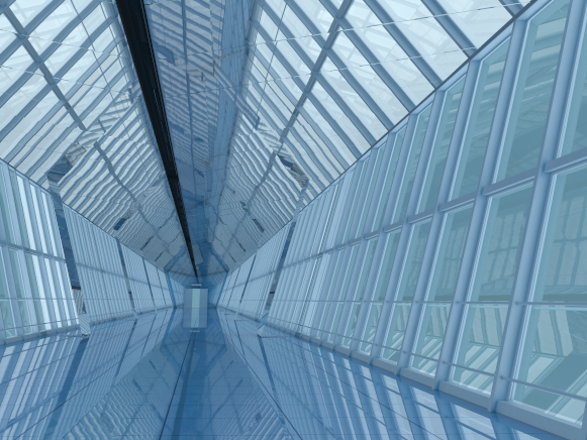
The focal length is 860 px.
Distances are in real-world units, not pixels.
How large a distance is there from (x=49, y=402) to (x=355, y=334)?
831cm

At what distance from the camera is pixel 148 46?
31.4ft

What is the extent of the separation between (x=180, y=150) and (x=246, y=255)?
154ft

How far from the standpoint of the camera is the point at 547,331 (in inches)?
1111

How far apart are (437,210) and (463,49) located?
2337 millimetres

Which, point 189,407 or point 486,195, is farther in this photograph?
point 486,195

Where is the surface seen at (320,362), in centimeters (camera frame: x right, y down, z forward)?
(43, 218, 1460)

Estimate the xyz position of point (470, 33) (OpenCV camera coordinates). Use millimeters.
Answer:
(2385, -2473, 11294)

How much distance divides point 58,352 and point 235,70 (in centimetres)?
802

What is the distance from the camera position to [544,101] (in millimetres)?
32910

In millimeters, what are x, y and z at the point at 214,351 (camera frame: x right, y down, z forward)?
(-1513, 2410, 17410)

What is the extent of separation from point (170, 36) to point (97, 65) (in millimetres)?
1771

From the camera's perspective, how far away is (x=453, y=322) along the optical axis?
1047 centimetres

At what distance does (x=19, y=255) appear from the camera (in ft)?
77.7

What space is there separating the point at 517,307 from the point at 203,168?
1138 cm

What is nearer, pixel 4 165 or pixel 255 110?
pixel 255 110

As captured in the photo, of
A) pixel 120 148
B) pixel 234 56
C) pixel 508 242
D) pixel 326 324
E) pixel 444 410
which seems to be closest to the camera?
pixel 444 410

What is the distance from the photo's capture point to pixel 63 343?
19997mm

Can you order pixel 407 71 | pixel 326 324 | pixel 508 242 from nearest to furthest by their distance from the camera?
pixel 407 71, pixel 326 324, pixel 508 242

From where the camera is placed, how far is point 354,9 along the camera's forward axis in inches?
361

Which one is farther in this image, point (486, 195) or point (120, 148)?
point (120, 148)

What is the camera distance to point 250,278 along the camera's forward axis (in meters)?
43.8

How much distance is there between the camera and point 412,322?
40.9ft
